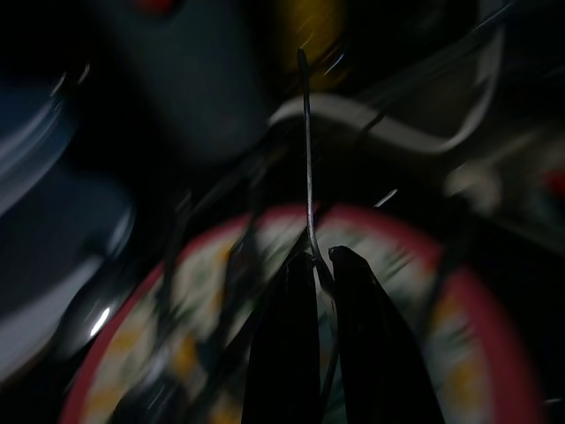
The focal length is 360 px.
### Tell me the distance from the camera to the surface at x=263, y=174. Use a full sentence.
Looking through the camera, the surface at x=263, y=174 is about 11.1 in away.

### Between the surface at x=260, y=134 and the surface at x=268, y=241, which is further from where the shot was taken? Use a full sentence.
Between the surface at x=268, y=241 and the surface at x=260, y=134, the greater distance from the camera belongs to the surface at x=260, y=134.

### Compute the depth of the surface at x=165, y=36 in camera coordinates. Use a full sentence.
Seen from the camera, the surface at x=165, y=36 lies at a depth of 10.3 in.

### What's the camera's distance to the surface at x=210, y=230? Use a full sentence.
The image puts the surface at x=210, y=230 at a depth of 9.4 in.

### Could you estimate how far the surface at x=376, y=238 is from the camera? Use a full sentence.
The surface at x=376, y=238 has a depth from the camera of 8.2 in.

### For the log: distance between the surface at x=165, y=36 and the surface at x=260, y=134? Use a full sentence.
Measured point to point, the surface at x=165, y=36 and the surface at x=260, y=134 are 4.8 in apart.

